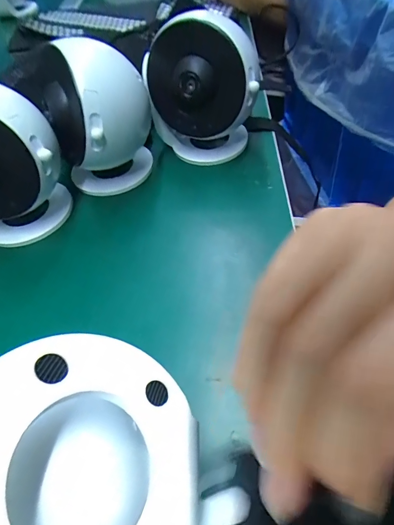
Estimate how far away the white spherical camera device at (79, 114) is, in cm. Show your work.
Edges: (43, 43), (141, 183)
Physical span ≈ 15.9 cm
Span in pixels = √((141 - 43)² + (183 - 43)²) = 171 px
Focal length ≈ 340 px
Depth = focal length × physical span / span in pixels = 340 × 15.9 / 171 = 31.6 cm
